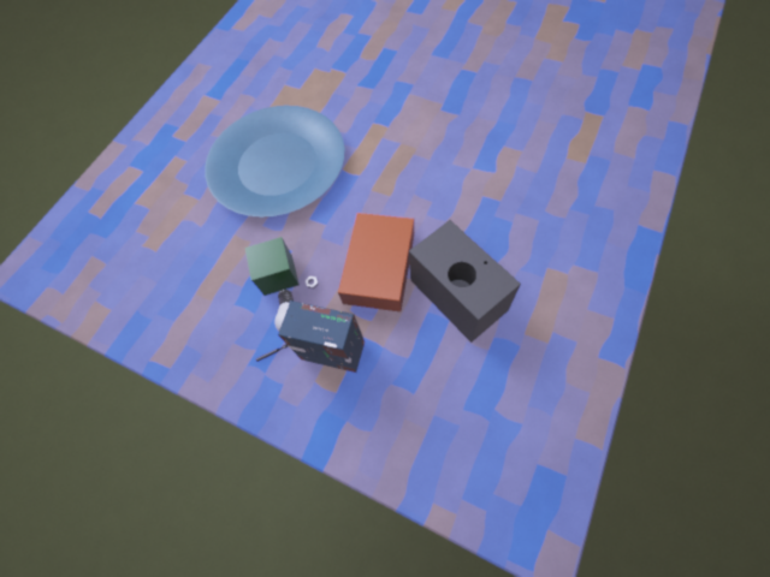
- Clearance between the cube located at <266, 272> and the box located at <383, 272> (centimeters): 5.8 centimeters
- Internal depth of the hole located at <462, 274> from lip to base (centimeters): 4.2 centimeters
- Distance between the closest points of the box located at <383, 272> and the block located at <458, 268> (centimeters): 0.5 centimeters
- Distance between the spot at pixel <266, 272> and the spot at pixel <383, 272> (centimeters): 13.0 centimeters
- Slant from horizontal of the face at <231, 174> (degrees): 21°
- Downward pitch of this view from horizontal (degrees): 65°
